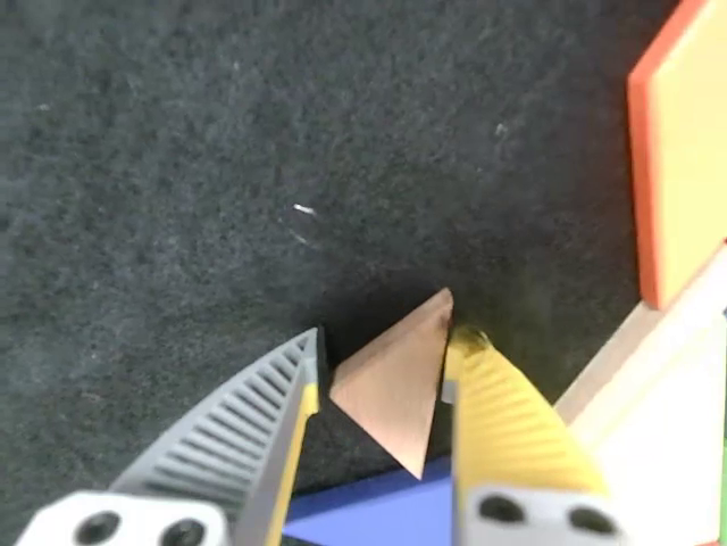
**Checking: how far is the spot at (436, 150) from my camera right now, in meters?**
0.101m

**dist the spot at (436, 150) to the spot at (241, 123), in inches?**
1.5in

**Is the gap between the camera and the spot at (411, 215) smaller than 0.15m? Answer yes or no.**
Yes

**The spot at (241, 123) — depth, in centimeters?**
9.8cm

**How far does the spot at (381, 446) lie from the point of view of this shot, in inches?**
5.0in

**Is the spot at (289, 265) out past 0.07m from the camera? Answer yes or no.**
Yes

